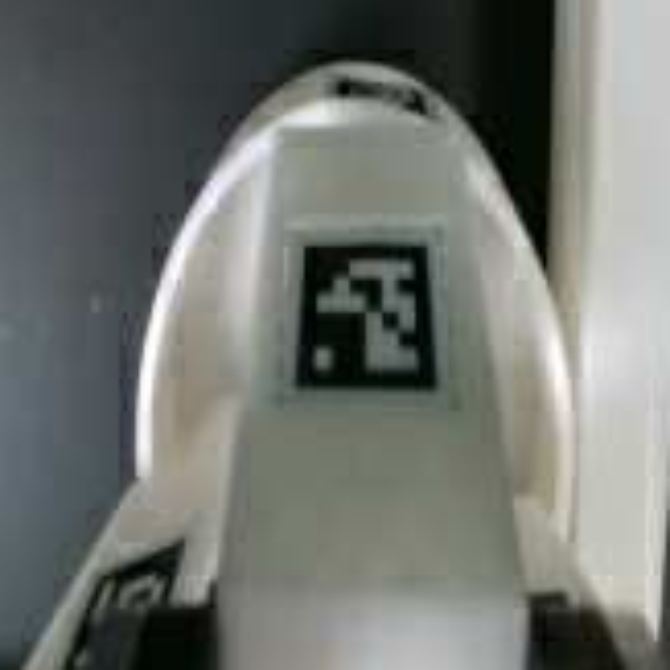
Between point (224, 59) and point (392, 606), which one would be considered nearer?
point (392, 606)

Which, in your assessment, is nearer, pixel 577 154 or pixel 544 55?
pixel 577 154

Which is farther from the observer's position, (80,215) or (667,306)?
(80,215)

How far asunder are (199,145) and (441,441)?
10.7 cm

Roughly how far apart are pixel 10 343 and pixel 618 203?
0.156m

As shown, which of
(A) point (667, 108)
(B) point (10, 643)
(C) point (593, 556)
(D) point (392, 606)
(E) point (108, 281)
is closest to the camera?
(D) point (392, 606)

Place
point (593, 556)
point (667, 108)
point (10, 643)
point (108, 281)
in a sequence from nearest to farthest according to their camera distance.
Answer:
point (667, 108) < point (593, 556) < point (108, 281) < point (10, 643)

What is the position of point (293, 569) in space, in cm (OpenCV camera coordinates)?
(-0.5, 1.5, 7.2)

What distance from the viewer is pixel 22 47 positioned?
16.4 centimetres

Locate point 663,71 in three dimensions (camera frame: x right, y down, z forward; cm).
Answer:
(6.7, -3.0, 13.3)

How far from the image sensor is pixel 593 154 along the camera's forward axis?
5.40 inches

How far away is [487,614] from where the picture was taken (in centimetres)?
7.1

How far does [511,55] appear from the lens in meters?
0.163

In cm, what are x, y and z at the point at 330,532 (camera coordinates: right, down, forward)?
(0.0, 1.3, 7.4)

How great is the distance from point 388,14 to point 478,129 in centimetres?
2.9

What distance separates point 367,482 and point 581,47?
0.293 feet

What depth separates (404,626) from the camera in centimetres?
7.2

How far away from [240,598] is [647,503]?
11.5 cm

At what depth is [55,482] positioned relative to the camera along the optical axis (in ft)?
0.615

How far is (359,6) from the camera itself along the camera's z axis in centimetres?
16.1

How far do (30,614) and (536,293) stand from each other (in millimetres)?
155

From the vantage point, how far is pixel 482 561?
7.3 cm

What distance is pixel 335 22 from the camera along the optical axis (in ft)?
0.530
